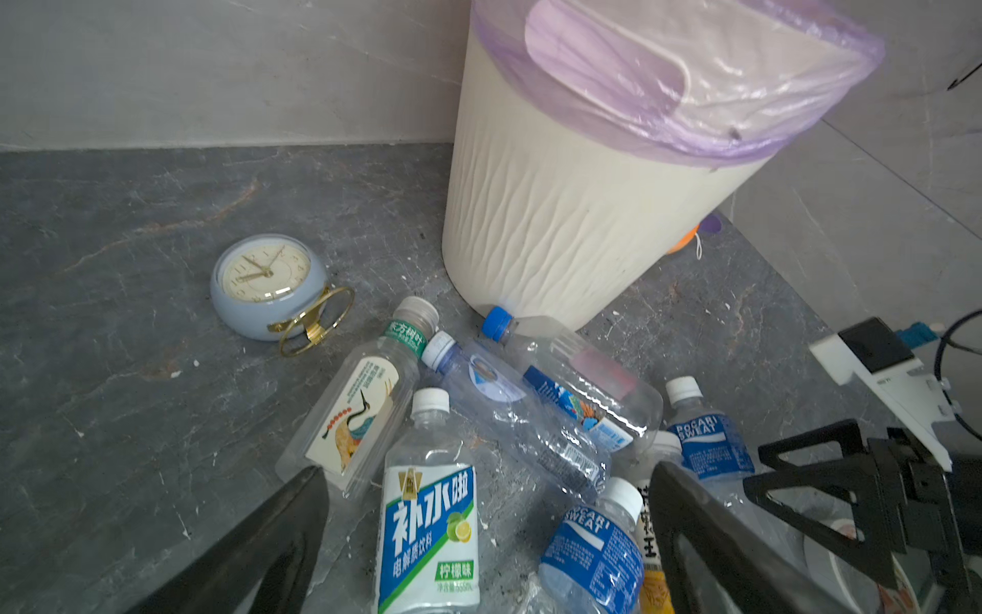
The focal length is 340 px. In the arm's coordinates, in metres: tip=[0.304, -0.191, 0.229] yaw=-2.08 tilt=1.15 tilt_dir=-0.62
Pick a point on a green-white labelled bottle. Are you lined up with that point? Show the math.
Green-white labelled bottle: at (430, 531)
Spot straight below the gripper: (426, 543)
Gap right in the image ≈ 0.002 m
Gap up in the image ≈ 0.006 m
Image right, in the arm's axes = (cos(yaw), sin(yaw)) = (cos(-2.08), sin(-2.08)) = (-0.487, -0.873)
Image up, in the arm's axes = (-sin(yaw), cos(yaw)) = (0.873, -0.487)
Move = gap right × image right + gap up × image up = 0.002 × (-0.487, -0.873) + 0.006 × (0.873, -0.487) = (0.004, -0.005) m
Goal = tip + move = (0.304, -0.191) + (0.004, -0.005) = (0.308, -0.196) m
Distance to move = √(0.004² + (-0.005)²) = 0.006 m
Lined up (within 0.02 m)? 0.006 < 0.02, so yes
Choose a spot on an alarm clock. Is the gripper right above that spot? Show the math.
Alarm clock: at (266, 287)
Spot straight below the gripper: (426, 543)
Gap right in the image ≈ -0.147 m
Gap up in the image ≈ 0.162 m
Image right, in the arm's axes = (cos(yaw), sin(yaw)) = (cos(-2.08), sin(-2.08)) = (-0.487, -0.873)
Image up, in the arm's axes = (-sin(yaw), cos(yaw)) = (0.873, -0.487)
Move = gap right × image right + gap up × image up = -0.147 × (-0.487, -0.873) + 0.162 × (0.873, -0.487) = (0.213, 0.049) m
Goal = tip + move = (0.304, -0.191) + (0.213, 0.049) = (0.517, -0.142) m
Distance to move = √(0.213² + 0.049²) = 0.219 m
Lined up (within 0.02 m)? 0.219 ≥ 0.02, so no
